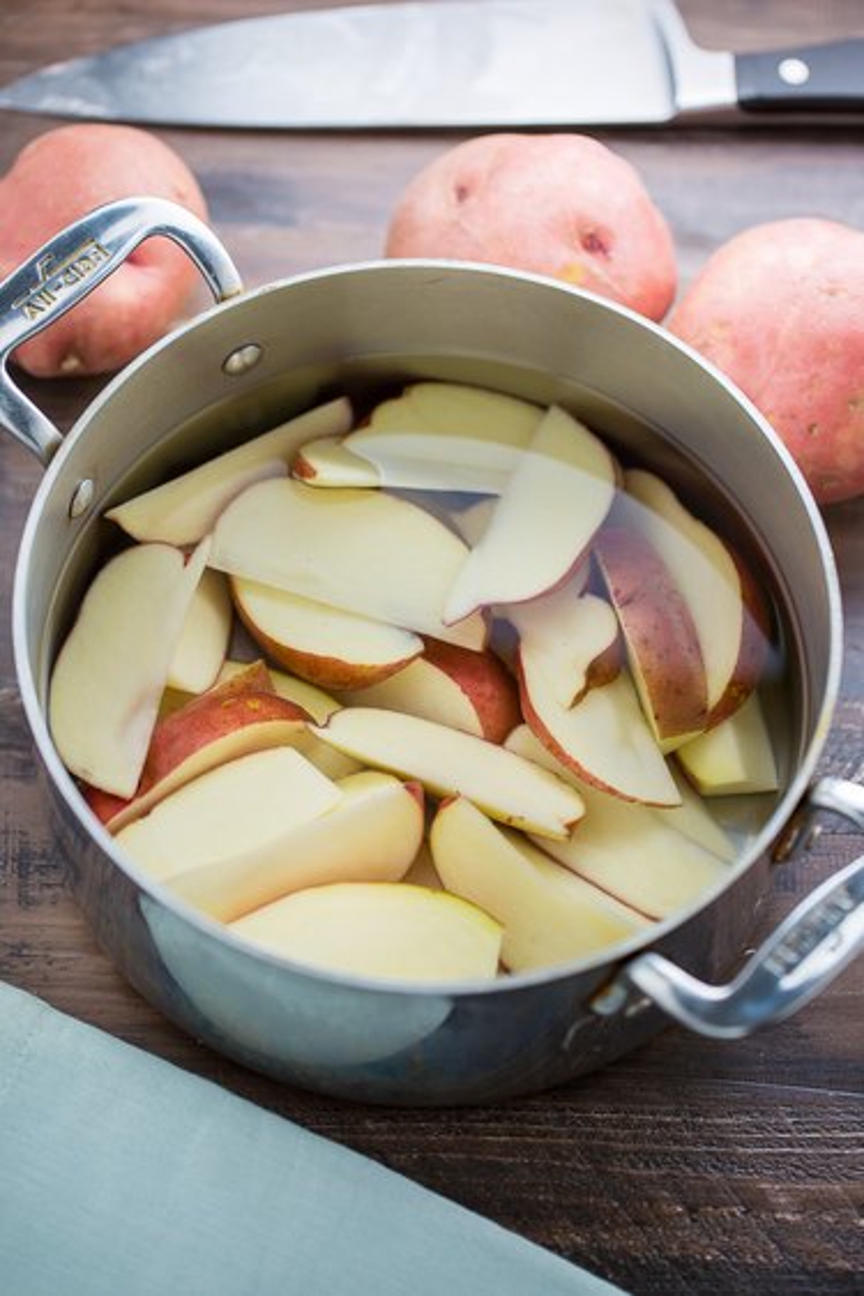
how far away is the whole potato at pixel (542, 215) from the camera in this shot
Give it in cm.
81.7
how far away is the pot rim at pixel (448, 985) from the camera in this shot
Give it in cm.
64.6
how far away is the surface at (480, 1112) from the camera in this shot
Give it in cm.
75.3
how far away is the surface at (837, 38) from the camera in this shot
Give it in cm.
91.1
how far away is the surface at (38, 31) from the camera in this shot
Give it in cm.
89.6
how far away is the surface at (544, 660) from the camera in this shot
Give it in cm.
77.3
